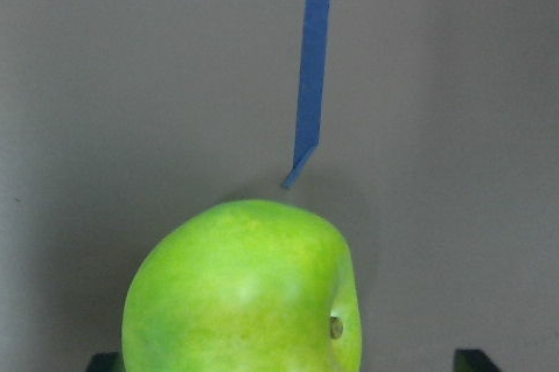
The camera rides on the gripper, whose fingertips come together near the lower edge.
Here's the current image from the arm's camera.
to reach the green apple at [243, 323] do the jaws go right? No.
